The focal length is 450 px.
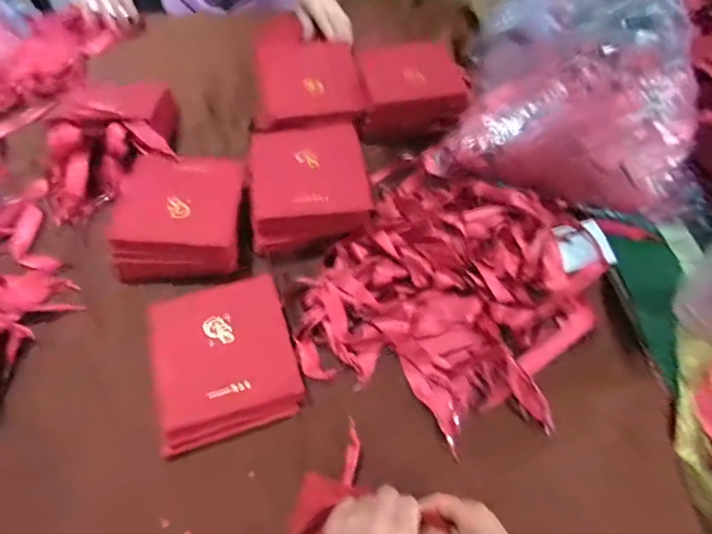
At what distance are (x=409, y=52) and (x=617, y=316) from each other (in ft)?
1.49

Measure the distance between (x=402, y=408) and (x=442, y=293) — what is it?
0.14m

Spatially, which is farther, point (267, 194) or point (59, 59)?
point (59, 59)

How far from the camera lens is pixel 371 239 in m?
0.55

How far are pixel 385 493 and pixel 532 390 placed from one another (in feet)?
0.69

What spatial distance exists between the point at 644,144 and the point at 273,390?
22.42 inches

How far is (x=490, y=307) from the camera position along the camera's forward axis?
21.06 inches

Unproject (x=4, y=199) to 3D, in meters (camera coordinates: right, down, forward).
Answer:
(-0.475, -0.091, 0.586)

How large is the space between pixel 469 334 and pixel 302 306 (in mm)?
195

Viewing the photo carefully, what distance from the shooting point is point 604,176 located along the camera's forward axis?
62.2 cm

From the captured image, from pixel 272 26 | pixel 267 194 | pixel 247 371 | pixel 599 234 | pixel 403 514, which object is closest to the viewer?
pixel 403 514

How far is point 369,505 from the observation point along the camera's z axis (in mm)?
377

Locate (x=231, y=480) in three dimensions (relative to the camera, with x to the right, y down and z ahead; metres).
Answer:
(-0.148, 0.254, 0.532)

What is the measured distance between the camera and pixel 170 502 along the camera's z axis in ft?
1.70

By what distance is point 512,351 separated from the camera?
524 millimetres

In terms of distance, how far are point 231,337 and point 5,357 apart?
0.826 feet

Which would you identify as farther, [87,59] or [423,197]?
[87,59]

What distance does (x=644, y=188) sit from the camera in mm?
621

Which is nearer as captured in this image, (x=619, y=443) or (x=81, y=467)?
(x=81, y=467)

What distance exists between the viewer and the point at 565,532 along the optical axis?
512 millimetres

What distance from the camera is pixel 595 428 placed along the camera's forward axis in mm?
641

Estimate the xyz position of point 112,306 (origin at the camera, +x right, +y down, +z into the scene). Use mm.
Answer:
(-299, 49, 540)

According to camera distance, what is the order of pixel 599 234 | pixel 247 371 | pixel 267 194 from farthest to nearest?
pixel 599 234 > pixel 267 194 > pixel 247 371
